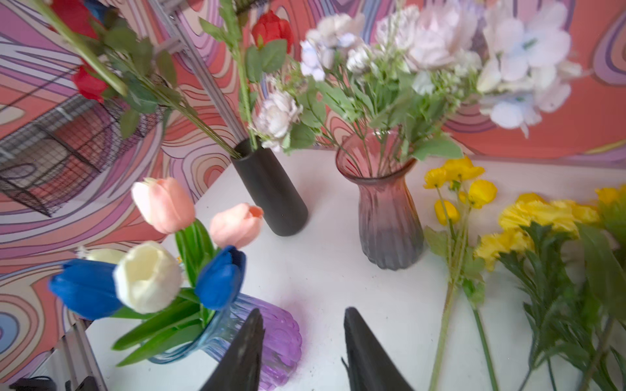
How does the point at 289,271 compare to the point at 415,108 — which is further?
the point at 289,271

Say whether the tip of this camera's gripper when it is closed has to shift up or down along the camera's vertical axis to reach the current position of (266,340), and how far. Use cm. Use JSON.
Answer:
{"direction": "down", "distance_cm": 13.3}

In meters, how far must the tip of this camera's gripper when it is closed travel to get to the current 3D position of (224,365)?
0.04

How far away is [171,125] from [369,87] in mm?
696

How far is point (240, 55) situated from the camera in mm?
380

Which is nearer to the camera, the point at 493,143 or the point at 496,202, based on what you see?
the point at 496,202

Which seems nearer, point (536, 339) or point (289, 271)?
point (536, 339)

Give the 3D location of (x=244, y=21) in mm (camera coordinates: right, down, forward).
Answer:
(-98, -278, 376)

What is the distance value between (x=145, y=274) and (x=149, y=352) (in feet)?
0.34

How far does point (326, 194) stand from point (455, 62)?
403mm

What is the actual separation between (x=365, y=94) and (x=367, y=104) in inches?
0.45

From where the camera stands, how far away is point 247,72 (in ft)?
1.30

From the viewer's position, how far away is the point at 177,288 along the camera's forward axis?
0.14 m

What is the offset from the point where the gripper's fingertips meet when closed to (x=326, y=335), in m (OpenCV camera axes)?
(0.039, 0.163, 0.263)

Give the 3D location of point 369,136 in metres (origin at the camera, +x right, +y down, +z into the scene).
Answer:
(0.089, -0.072, 0.290)

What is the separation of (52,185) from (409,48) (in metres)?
0.77

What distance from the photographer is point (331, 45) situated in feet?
0.81

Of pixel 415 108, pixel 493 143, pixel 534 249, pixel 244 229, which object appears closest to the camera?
pixel 244 229

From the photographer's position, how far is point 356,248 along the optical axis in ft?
1.43

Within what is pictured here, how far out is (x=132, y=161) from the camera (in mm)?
648

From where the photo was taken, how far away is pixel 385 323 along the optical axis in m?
0.34

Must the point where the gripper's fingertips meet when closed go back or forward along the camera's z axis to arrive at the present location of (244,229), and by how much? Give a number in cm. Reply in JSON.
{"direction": "forward", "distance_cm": 8.8}

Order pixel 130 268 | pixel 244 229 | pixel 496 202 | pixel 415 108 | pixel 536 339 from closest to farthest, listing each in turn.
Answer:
pixel 130 268 → pixel 244 229 → pixel 415 108 → pixel 536 339 → pixel 496 202

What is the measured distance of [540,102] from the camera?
0.530 ft

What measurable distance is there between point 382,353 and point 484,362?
12.84 inches

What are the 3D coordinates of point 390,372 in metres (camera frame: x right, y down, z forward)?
(0.025, 0.047, 0.061)

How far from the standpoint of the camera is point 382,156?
0.28 meters
